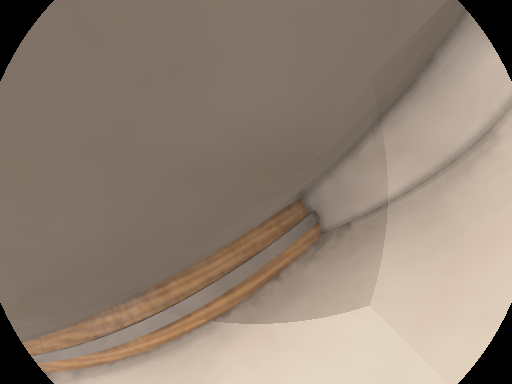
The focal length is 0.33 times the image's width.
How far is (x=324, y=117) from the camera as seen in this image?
17.4 centimetres

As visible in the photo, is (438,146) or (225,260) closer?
(438,146)

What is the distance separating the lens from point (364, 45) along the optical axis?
0.080 metres

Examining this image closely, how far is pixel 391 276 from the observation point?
23.0 centimetres

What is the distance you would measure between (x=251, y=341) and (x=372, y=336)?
323 mm

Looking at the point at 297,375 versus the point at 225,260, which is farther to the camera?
the point at 225,260

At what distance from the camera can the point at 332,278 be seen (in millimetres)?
419

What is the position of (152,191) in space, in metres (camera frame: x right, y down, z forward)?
(-0.072, 0.000, 0.101)

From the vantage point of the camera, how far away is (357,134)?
43.5 cm

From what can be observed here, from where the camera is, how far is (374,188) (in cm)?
63.0

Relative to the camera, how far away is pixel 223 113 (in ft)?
0.279

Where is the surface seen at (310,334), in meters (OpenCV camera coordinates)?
(0.111, 0.290, 0.242)

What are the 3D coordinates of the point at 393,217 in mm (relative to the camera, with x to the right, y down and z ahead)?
(474, 88, 439)

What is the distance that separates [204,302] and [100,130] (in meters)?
0.841

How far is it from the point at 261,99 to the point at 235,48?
0.042m

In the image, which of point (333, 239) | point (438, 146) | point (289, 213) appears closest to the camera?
point (438, 146)

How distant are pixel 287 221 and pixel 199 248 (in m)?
0.688

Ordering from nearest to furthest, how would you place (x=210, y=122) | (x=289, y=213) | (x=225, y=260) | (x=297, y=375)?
(x=210, y=122), (x=297, y=375), (x=225, y=260), (x=289, y=213)

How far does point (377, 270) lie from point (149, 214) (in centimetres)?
43.8

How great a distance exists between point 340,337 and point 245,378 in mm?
202

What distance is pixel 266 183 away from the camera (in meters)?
0.271

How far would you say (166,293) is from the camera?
2.178ft

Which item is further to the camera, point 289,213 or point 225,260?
point 289,213
